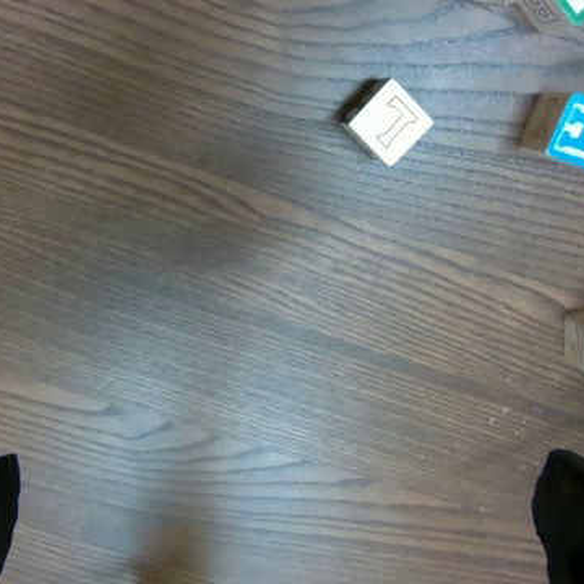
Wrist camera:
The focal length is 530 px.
In the wrist image, what vertical offset does the white cube @ column 388, row 122 have from the end effector's pointing axis? Use a full sentence. -> On the wrist cam picture, the white cube @ column 388, row 122 is away from where the fingers aim, vertically, by 3.4cm up.
The gripper tips — how far from the bright blue printed cube @ column 575, row 122? Use a full sentence. -> From the end effector fingertips to the bright blue printed cube @ column 575, row 122 it is 24.9cm.
Is the gripper going to be short of the white cube @ column 388, row 122 even after moving 30cm in the direction it points? (Y/N) -> N.
To grab the white cube @ column 388, row 122, do I steer left or right? Use a full sentence. -> Relative to my fingers, the white cube @ column 388, row 122 is on my right.
